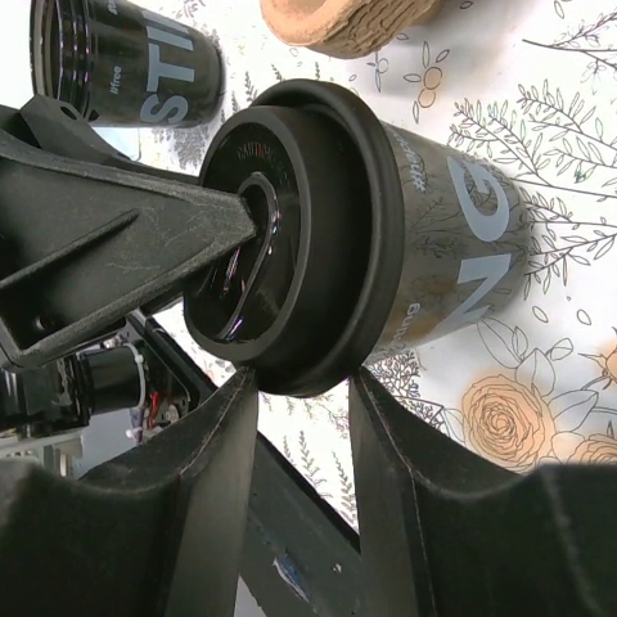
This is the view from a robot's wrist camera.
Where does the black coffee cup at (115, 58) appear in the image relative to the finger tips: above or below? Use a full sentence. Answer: In the image, the black coffee cup at (115, 58) is above the finger tips.
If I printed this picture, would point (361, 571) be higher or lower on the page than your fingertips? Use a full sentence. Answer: Point (361, 571) is lower in the picture.
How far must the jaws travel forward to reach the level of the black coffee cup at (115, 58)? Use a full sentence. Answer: The forward distance from the fingertips along the approach axis to the black coffee cup at (115, 58) is 21.9 centimetres.
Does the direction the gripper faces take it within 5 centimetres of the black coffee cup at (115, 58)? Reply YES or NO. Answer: NO
